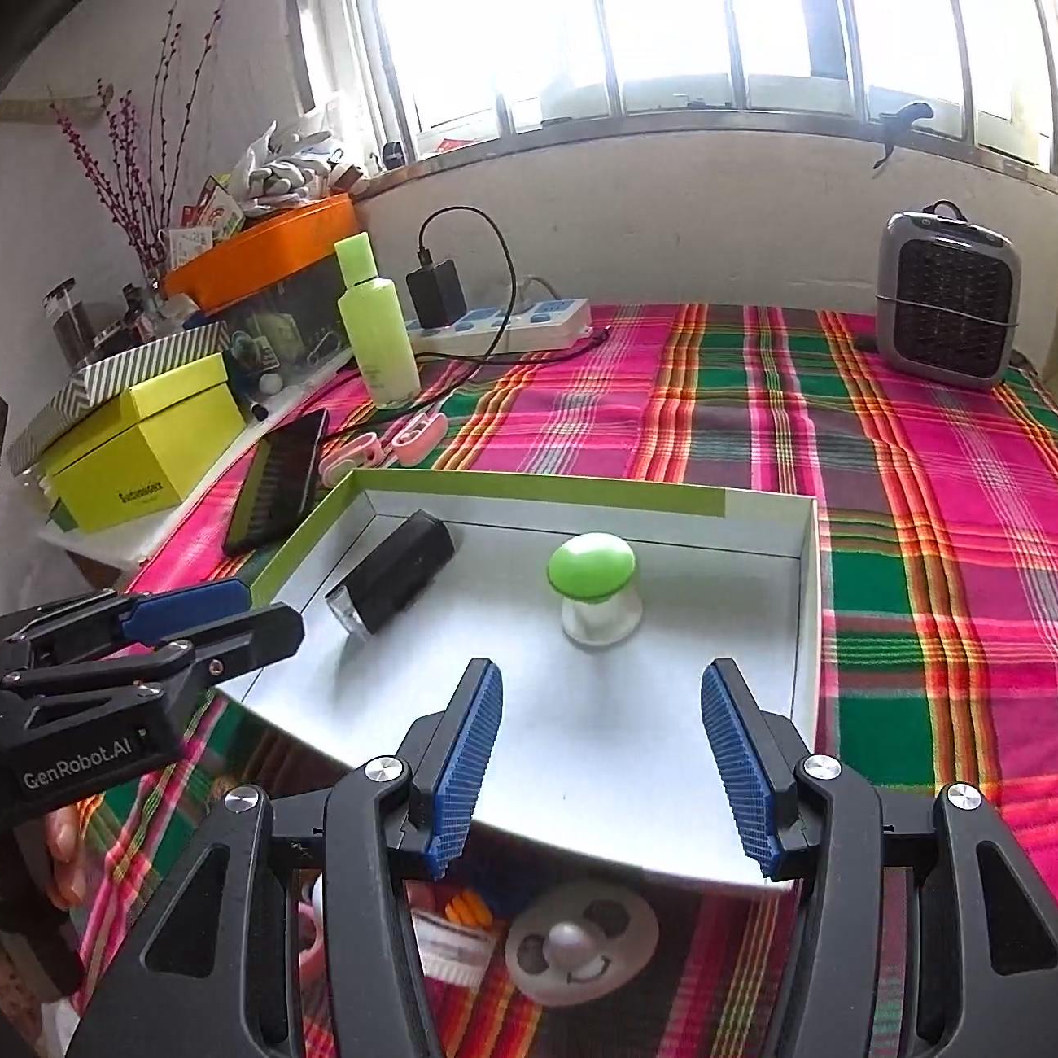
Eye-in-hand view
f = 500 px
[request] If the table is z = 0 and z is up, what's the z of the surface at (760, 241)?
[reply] approximately 5.7 cm
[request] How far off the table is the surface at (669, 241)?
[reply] approximately 5.7 cm
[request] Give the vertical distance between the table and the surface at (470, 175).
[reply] approximately 17.9 cm
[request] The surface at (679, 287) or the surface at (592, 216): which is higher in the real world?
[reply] the surface at (592, 216)
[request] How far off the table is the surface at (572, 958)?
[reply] approximately 2.1 cm
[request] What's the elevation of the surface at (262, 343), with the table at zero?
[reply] approximately 6.5 cm
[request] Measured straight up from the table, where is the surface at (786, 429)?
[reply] approximately 0.0 cm
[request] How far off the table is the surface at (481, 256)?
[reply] approximately 6.4 cm
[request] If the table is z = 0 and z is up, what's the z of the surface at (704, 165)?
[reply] approximately 15.1 cm
